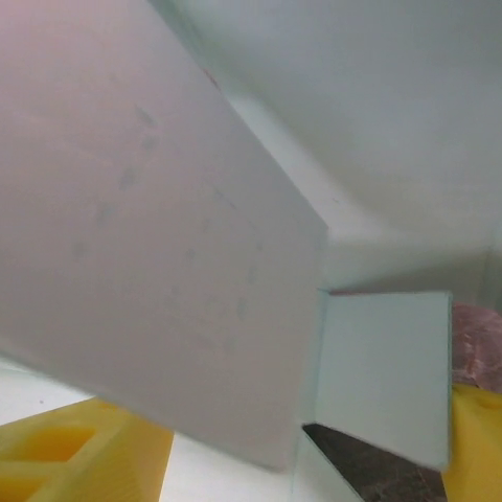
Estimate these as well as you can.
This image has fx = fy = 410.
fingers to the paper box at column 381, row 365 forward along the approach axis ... 11 mm
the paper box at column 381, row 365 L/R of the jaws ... right
